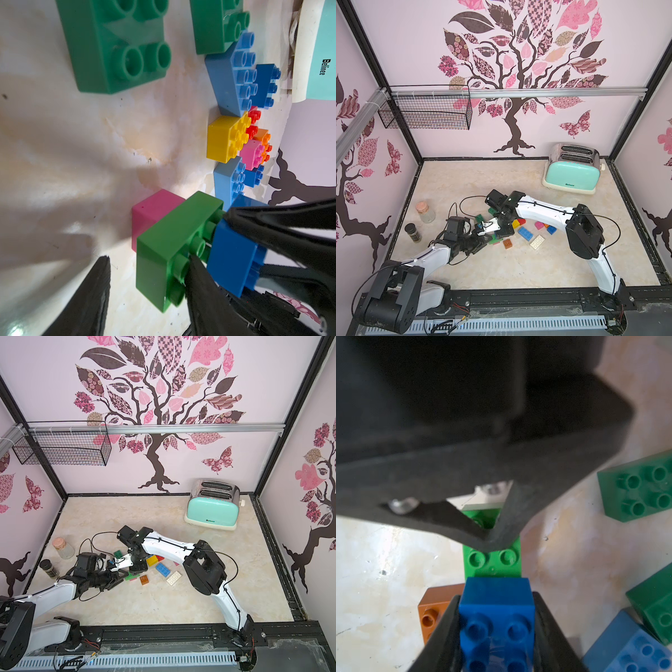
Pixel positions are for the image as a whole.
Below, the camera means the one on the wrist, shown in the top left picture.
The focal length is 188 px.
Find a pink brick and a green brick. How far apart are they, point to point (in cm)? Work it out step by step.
Pink brick: at (151, 208), depth ~ 11.0 cm
Green brick: at (168, 229), depth ~ 9.3 cm
Difference across the image ~ 0.9 cm
Depth difference = 11.0 - 9.3 = 1.7 cm
Straight-line distance = sqrt(difference across the image**2 + depth difference**2) = sqrt(0.9**2 + 1.7**2) = 1.9 cm
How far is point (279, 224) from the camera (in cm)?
8.7
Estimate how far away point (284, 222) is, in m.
0.10
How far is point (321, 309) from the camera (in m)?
0.11
